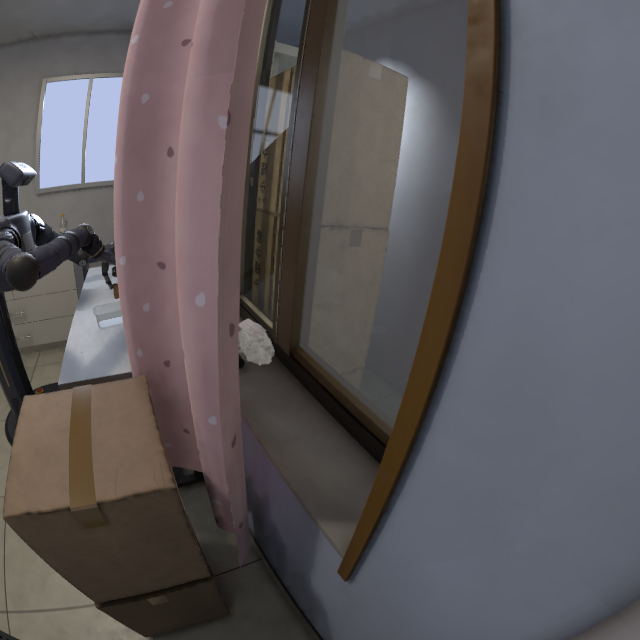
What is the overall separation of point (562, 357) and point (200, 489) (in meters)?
1.468

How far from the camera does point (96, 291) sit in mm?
1241

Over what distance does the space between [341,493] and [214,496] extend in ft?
1.005

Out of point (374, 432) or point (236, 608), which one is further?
point (236, 608)

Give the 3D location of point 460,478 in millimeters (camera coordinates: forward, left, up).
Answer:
(250, -128, -144)

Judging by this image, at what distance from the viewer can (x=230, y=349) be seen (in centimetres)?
41.1

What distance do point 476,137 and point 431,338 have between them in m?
0.161

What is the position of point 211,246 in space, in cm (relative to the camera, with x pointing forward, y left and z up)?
(41.9, 14.9, 10.1)

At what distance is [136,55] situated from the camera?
1.402ft

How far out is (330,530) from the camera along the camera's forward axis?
0.480 m

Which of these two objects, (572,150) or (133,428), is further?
(133,428)

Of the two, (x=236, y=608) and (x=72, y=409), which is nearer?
(x=72, y=409)

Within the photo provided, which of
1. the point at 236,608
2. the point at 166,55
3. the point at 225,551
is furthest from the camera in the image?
the point at 225,551

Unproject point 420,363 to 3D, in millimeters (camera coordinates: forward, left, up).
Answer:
(267, -86, -37)

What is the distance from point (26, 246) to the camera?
0.813 metres

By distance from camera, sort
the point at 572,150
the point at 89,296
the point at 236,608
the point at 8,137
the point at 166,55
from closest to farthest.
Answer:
the point at 572,150 < the point at 166,55 < the point at 236,608 < the point at 89,296 < the point at 8,137

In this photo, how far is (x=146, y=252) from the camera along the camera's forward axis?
0.615m

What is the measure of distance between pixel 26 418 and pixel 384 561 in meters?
0.715

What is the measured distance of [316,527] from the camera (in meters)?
0.524

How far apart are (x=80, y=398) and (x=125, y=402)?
0.374ft

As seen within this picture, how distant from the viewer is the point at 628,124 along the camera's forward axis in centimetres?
10.0

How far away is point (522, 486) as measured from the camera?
196 millimetres

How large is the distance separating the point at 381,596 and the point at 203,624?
822 mm
